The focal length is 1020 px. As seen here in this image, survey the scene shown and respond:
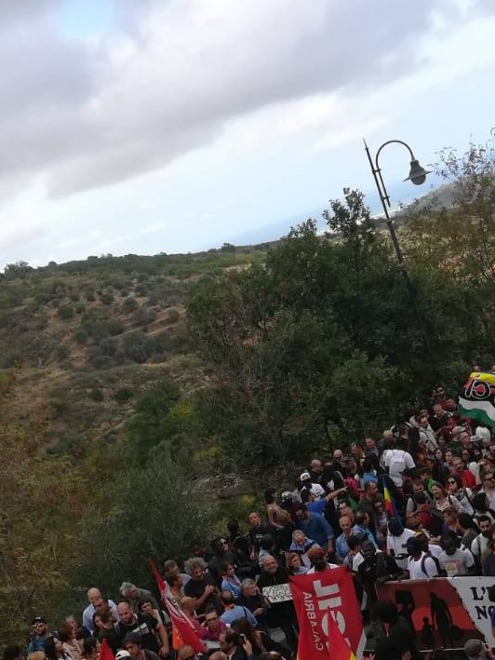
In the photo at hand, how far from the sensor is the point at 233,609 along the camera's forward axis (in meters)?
12.3

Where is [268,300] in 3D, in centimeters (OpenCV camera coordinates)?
(57, -77, 2864)

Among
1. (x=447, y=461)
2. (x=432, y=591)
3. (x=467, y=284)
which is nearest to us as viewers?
(x=432, y=591)

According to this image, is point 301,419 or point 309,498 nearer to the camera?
point 309,498

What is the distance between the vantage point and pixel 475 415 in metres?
19.9

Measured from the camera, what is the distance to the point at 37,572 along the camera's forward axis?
21.8 m

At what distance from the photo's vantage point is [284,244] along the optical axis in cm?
3013

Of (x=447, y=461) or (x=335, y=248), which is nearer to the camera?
(x=447, y=461)

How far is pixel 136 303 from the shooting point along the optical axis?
78945 millimetres

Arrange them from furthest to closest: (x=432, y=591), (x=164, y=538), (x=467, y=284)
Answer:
(x=467, y=284) > (x=164, y=538) > (x=432, y=591)

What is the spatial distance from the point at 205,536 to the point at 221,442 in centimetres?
535

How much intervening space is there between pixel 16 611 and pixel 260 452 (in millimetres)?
7826

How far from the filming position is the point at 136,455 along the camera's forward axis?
31.2m

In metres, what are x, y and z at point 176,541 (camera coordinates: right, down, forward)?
(-1.48, 4.37, 20.84)

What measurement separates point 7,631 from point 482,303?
76.9ft

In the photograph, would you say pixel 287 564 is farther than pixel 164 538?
No

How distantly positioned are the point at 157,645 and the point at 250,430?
13031mm

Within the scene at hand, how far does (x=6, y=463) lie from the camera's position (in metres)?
23.0

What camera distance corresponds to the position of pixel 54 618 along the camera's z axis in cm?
2153

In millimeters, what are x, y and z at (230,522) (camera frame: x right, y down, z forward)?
(-324, 3621, 18975)

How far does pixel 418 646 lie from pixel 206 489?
671 inches

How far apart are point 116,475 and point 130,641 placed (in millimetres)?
15200

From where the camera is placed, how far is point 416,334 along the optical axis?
1223 inches
